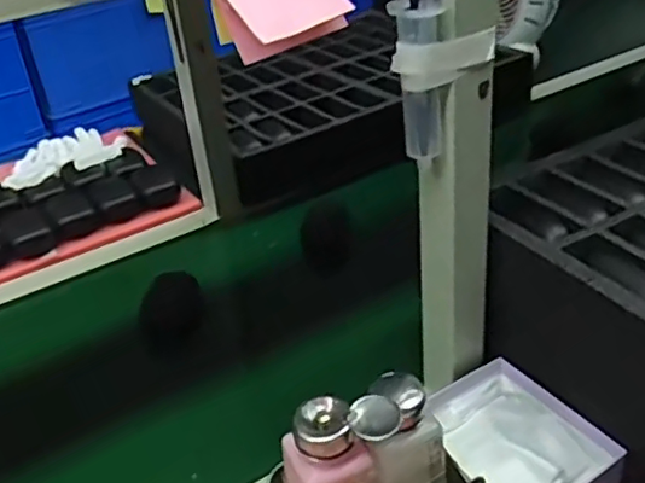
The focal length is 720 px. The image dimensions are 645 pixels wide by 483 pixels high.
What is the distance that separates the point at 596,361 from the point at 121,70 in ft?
6.619

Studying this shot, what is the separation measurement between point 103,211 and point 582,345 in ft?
2.117

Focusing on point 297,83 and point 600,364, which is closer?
point 600,364

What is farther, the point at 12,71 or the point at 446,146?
the point at 12,71

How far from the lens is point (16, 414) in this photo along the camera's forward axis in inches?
31.27

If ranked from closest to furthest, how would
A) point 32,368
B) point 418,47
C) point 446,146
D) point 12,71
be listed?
point 418,47 → point 446,146 → point 32,368 → point 12,71

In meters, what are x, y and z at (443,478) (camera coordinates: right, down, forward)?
(0.086, 0.168, 0.511)

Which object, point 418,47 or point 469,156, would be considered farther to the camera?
point 469,156

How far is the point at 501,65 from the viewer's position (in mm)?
1162

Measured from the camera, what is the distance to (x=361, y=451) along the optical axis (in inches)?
18.43

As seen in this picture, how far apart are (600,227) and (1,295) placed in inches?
27.39

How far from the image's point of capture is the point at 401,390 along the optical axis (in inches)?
19.80

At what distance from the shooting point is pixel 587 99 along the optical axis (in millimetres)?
1217

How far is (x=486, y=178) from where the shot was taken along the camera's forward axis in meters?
0.538

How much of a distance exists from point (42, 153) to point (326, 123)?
1.586 ft

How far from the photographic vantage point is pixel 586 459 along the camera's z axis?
1.857 feet

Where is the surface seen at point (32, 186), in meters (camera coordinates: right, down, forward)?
(-0.411, -0.078, 1.007)

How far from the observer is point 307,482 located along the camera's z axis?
0.461 meters

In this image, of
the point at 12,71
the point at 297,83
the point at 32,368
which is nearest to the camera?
the point at 32,368

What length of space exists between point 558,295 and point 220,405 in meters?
0.446

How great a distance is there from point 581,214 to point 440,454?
0.779ft

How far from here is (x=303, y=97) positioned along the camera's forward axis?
3.649ft

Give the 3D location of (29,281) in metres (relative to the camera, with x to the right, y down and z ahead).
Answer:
(-0.369, 0.051, 0.897)
